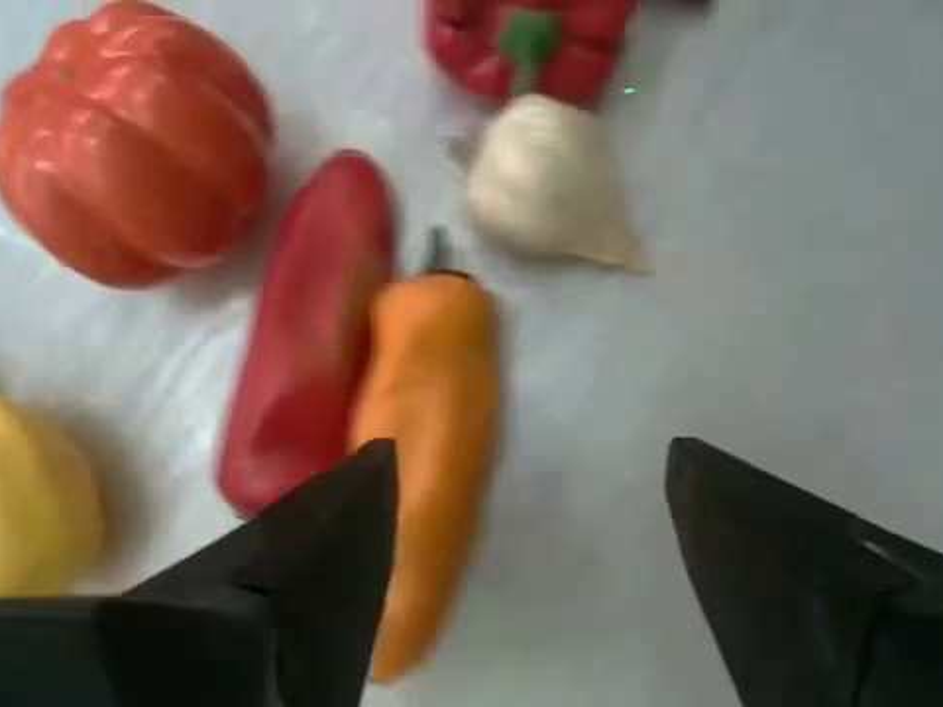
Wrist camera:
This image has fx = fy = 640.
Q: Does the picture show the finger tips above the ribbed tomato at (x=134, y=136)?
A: no
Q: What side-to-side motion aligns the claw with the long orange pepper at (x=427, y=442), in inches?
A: 0.9 inches to the left
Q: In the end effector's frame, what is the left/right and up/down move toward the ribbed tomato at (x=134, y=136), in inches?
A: 3.8 inches to the left; 2.1 inches up
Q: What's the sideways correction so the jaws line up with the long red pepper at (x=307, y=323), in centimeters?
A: 5.8 centimeters to the left
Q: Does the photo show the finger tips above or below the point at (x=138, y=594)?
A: above
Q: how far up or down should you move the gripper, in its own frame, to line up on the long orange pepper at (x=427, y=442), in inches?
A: 1.0 inches down
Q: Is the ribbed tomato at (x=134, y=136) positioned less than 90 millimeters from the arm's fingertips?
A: no
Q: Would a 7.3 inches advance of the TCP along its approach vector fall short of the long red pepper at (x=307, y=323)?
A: no
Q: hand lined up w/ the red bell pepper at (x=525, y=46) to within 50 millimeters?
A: no
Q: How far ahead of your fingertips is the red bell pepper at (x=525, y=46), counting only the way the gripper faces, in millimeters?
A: 109 millimeters
